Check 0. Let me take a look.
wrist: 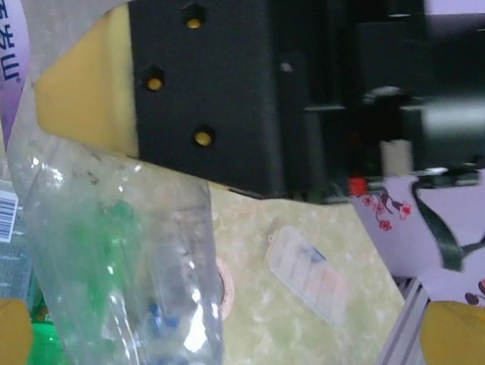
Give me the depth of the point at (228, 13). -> 3.5 inches.
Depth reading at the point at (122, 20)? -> 3.5 inches.
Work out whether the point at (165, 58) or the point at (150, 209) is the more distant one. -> The point at (150, 209).
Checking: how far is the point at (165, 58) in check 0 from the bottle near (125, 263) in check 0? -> 2.2 inches.
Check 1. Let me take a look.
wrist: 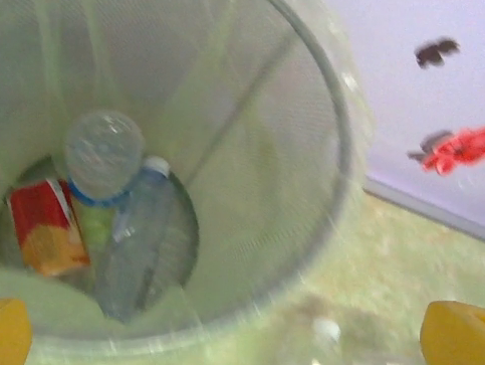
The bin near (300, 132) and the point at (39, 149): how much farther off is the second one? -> 5.3 inches.
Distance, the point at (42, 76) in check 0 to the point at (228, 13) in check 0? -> 2.1 inches.
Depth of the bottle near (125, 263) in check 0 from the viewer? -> 4.2 inches.
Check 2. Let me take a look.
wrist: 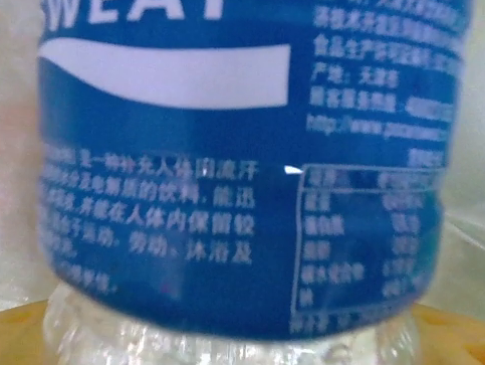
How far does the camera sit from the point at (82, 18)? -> 2.4 inches.
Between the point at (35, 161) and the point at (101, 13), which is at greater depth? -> The point at (35, 161).
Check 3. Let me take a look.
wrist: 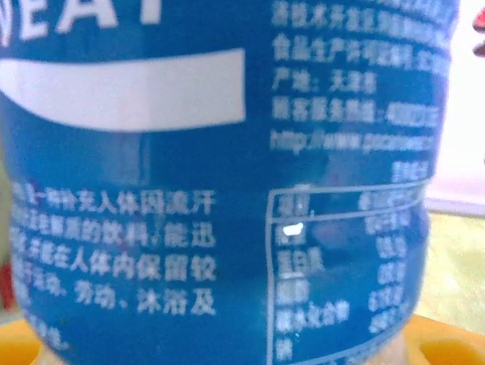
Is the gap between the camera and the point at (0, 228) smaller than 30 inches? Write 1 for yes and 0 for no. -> 1
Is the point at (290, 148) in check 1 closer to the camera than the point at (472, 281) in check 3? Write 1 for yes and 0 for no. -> 1
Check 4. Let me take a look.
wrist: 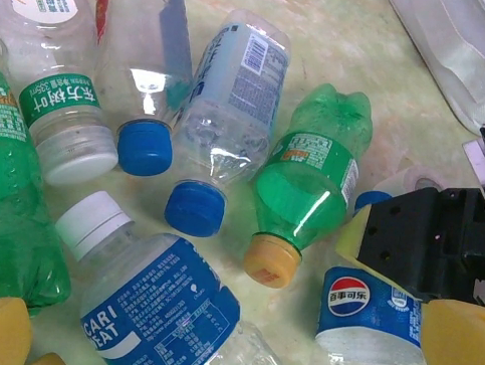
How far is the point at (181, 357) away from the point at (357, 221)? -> 5.4 inches.
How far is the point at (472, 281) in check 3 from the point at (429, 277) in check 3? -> 2.5 inches.
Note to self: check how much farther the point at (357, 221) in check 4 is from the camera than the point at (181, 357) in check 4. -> 3.5 inches.
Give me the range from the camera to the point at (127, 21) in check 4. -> 8.9 inches.
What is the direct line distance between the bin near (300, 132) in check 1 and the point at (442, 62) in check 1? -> 10.3 inches.
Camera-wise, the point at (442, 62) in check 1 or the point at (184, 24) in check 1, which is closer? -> The point at (184, 24) in check 1.
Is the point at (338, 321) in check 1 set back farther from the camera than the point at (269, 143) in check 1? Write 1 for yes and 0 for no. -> 1
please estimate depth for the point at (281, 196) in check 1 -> 11.0 inches.
